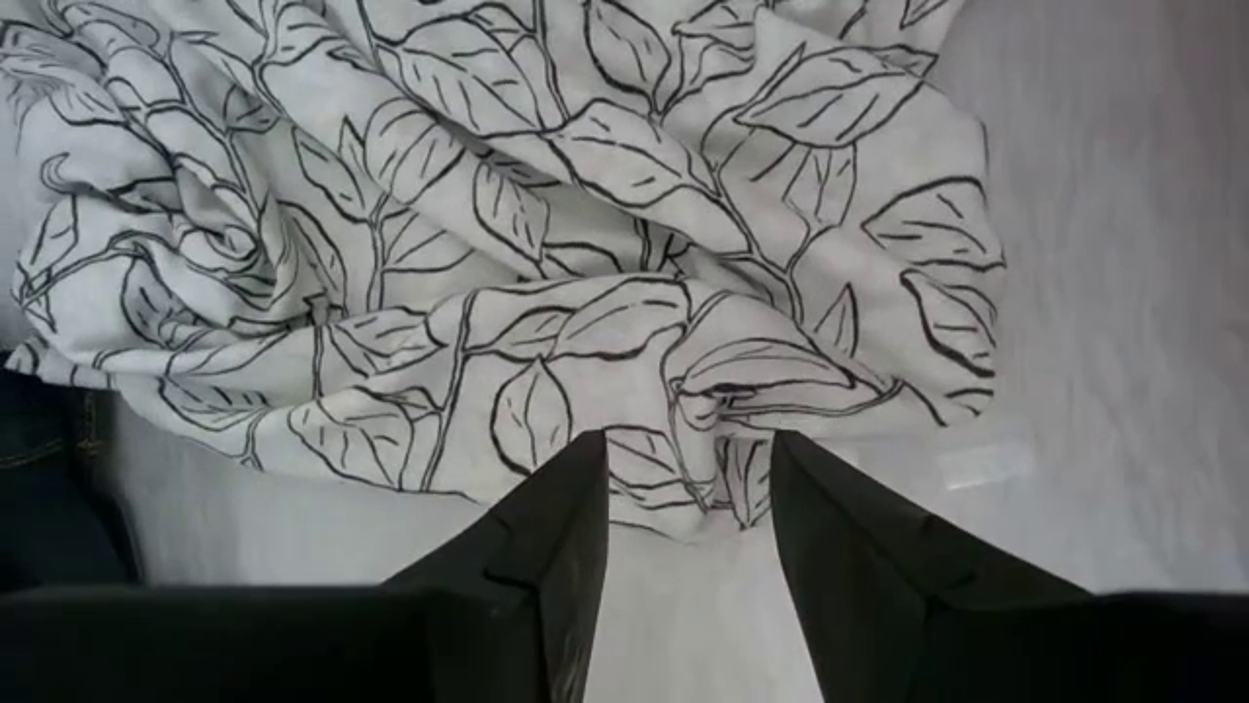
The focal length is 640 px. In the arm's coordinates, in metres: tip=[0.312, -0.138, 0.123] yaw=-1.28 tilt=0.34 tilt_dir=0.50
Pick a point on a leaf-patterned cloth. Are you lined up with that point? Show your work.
Leaf-patterned cloth: pixel (440, 233)
Spot straight below the gripper: (681, 405)
Error right in the picture ≈ -0.087 m
Error up in the picture ≈ 0.058 m
Picture right, in the arm's axes = (cos(yaw), sin(yaw)) = (cos(-1.28), sin(-1.28)) = (0.287, -0.958)
Picture up, in the arm's axes = (-sin(yaw), cos(yaw)) = (0.958, 0.287)
Move = error right × picture right + error up × picture up = -0.087 × (0.287, -0.958) + 0.058 × (0.958, 0.287) = (0.031, 0.100) m
Target = tip + move = (0.312, -0.138) + (0.031, 0.100) = (0.343, -0.038) m
Length of the move = √(0.031² + 0.100²) = 0.105 m
Lined up (within 0.02 m)? 0.105 ≥ 0.02, so no
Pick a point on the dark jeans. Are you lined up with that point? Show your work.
Dark jeans: pixel (63, 528)
Spot straight below the gripper: (681, 405)
Error right in the picture ≈ -0.229 m
Error up in the picture ≈ -0.050 m
Picture right, in the arm's axes = (cos(yaw), sin(yaw)) = (cos(-1.28), sin(-1.28)) = (0.287, -0.958)
Picture up, in the arm's axes = (-sin(yaw), cos(yaw)) = (0.958, 0.287)
Move = error right × picture right + error up × picture up = -0.229 × (0.287, -0.958) + (-0.050) × (0.958, 0.287) = (-0.114, 0.205) m
Target = tip + move = (0.312, -0.138) + (-0.114, 0.205) = (0.198, 0.067) m
Length of the move = √((-0.114)² + 0.205²) = 0.235 m
Lined up (within 0.02 m)? 0.235 ≥ 0.02, so no
